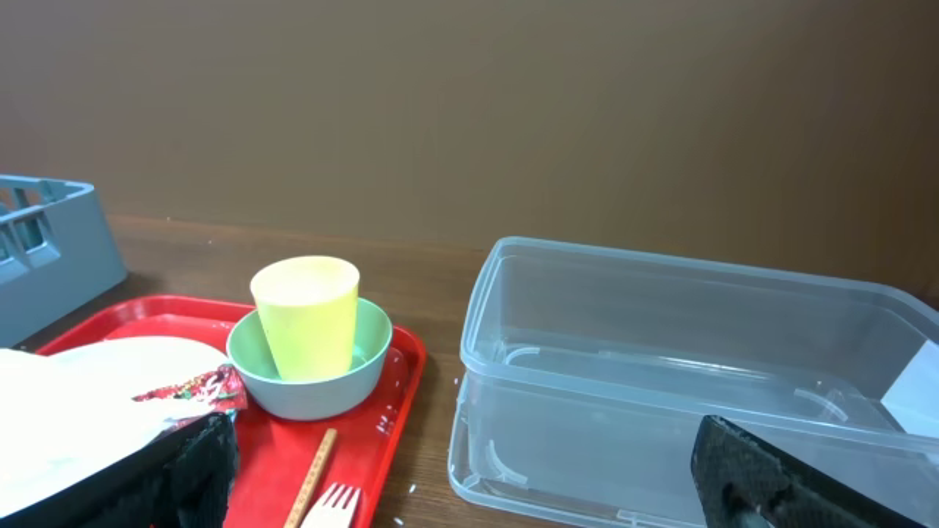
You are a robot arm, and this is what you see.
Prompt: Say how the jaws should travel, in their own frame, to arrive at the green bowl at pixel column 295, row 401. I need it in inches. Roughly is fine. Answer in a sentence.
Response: Move 5 inches to the left, 6 inches down and 7 inches forward.

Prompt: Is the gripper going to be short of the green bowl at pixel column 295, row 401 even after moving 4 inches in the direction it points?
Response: yes

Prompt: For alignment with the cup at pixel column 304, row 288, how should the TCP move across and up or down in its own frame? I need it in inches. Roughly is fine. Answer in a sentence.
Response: Move the gripper 5 inches to the left and 3 inches down.

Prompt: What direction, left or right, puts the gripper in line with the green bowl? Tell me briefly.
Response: I'd say left.

